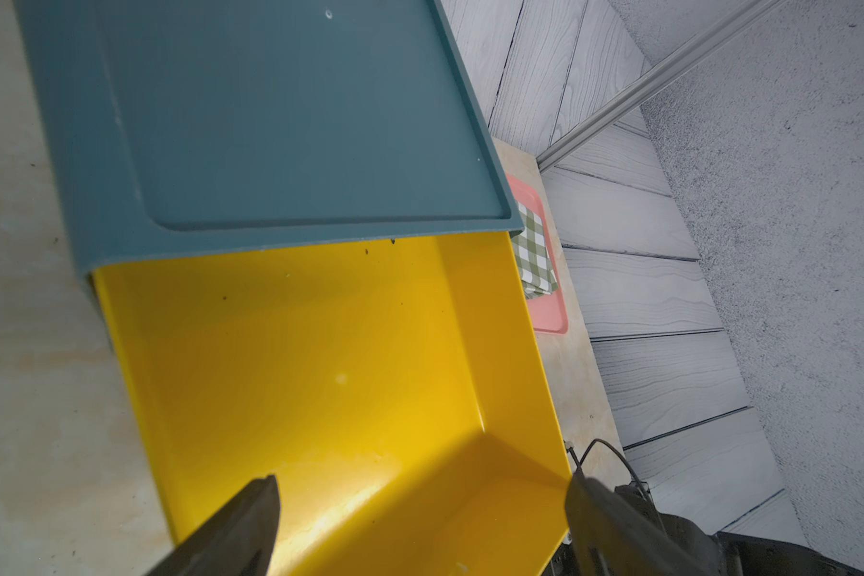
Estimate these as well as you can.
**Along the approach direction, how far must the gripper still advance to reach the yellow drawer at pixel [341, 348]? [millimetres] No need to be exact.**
Roughly 87mm

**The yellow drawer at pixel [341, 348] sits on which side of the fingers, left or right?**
Left

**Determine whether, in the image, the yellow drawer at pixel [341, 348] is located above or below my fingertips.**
Above

